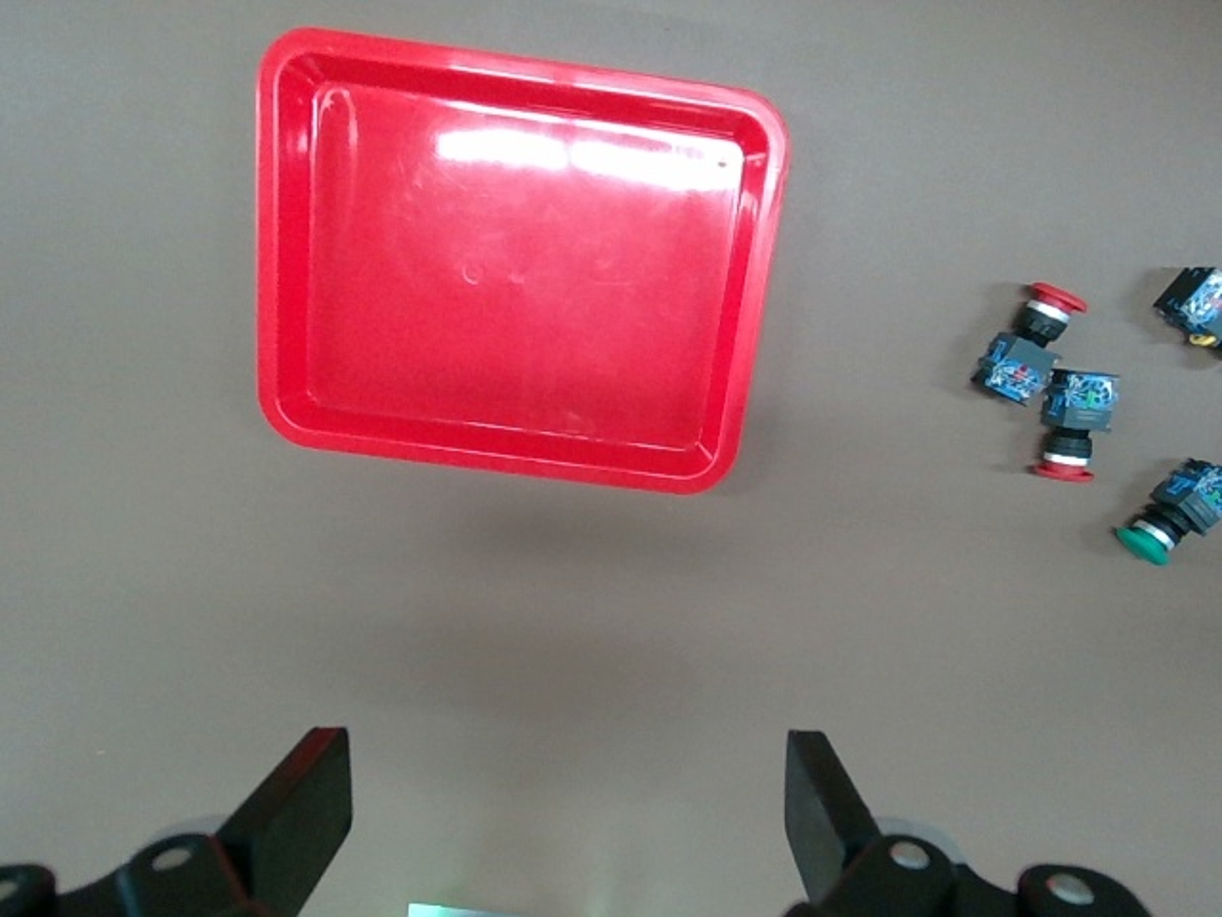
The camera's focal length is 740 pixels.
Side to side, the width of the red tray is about 33.2 centimetres.
